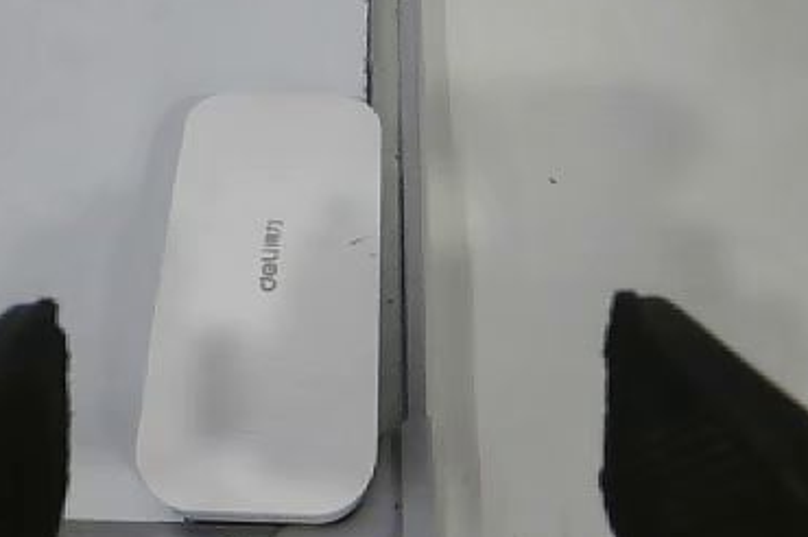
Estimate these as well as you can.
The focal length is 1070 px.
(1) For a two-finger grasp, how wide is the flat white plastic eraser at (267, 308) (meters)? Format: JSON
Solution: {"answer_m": 0.060}
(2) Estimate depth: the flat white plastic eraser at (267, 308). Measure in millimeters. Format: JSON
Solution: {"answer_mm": 285}
